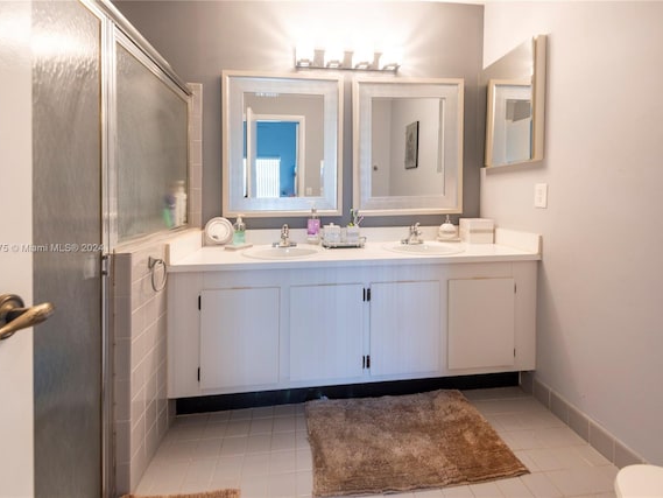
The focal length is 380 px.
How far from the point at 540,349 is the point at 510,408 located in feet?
1.12

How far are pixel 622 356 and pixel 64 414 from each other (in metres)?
1.91

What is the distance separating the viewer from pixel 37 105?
890 mm

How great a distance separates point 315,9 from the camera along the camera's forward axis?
2.23 metres

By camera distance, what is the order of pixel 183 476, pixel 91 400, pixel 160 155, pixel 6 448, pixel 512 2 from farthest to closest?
1. pixel 512 2
2. pixel 160 155
3. pixel 183 476
4. pixel 91 400
5. pixel 6 448

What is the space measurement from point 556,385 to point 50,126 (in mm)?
2248

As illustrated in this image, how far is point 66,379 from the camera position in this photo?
1043 millimetres

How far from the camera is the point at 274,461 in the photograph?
155cm

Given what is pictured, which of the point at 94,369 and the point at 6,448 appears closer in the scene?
the point at 6,448

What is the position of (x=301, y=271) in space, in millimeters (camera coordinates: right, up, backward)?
(-143, -104, -1778)

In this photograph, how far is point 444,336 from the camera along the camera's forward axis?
1.92 m

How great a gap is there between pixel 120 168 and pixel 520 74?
6.38 ft

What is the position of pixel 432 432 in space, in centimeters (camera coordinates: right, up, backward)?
(46, -83, -171)

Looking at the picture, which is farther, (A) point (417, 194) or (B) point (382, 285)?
(A) point (417, 194)

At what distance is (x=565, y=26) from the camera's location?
173 cm

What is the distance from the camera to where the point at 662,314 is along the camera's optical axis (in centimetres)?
131

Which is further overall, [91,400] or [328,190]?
[328,190]

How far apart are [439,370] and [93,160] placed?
68.3 inches

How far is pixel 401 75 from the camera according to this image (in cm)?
235

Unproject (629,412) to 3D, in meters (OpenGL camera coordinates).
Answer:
(1.14, -0.62, -1.45)

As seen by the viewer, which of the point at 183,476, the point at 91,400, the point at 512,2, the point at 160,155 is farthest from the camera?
the point at 512,2

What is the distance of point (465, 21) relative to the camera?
2369 millimetres

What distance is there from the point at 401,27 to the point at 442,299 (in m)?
1.66
